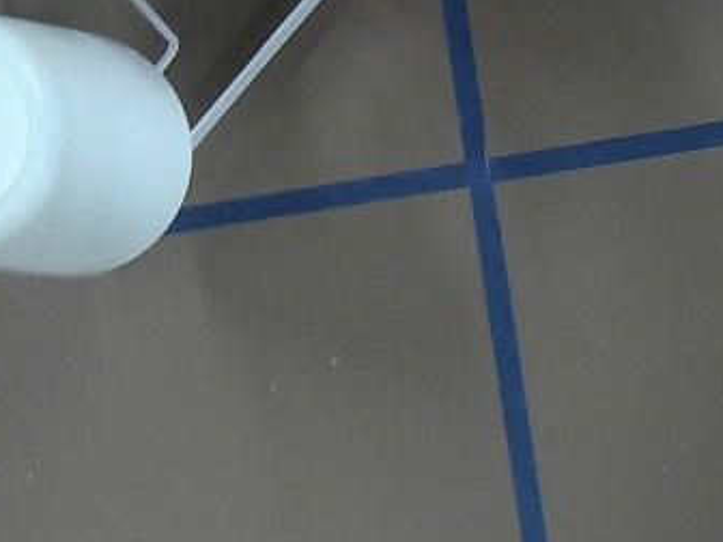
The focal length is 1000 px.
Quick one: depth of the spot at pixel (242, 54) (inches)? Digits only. 16.6
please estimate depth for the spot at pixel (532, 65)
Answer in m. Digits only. 0.408
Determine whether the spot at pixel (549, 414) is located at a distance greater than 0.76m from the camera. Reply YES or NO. NO
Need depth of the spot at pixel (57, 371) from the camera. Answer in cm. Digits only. 43.2
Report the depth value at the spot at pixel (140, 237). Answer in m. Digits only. 0.306
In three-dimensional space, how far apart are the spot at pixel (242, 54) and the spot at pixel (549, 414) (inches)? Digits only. 7.7
